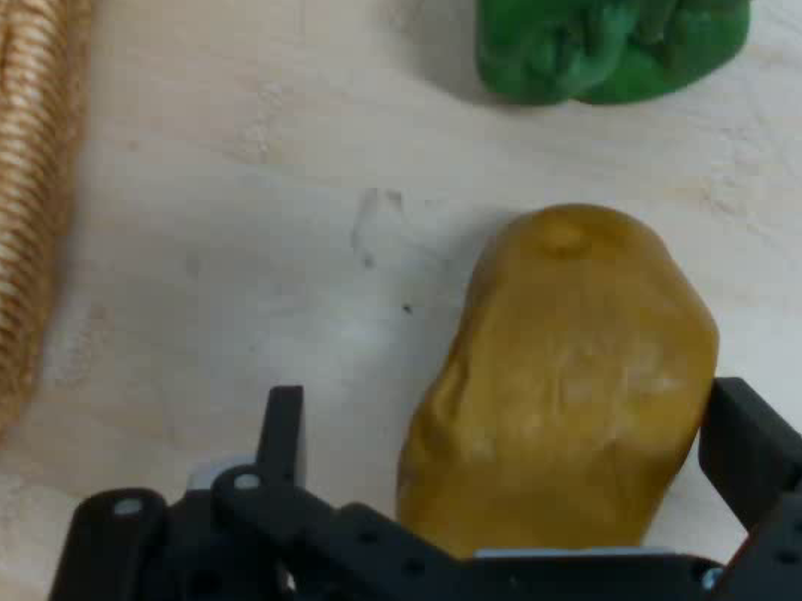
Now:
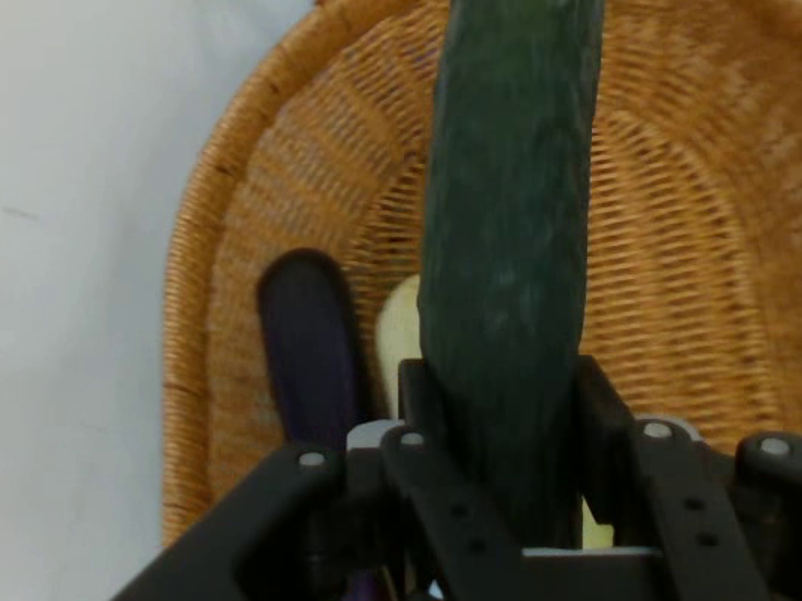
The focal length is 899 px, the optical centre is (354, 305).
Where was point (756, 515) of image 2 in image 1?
moved
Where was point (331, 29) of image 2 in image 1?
out of view
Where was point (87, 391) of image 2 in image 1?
out of view
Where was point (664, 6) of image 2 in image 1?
out of view
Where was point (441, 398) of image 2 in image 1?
moved
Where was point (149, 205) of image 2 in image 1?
out of view
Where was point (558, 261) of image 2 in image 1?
out of view
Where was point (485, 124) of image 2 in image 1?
out of view
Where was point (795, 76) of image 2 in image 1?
out of view
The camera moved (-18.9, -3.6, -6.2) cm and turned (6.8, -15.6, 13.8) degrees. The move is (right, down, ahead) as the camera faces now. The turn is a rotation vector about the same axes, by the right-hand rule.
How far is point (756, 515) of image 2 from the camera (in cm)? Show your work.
Match in image 1: it moved, so can't triangulate
Depth by eye ≈ 14.4 cm
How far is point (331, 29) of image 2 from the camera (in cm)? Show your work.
Match in image 1: out of view, so can't triangulate
Depth by eye ≈ 37.6 cm
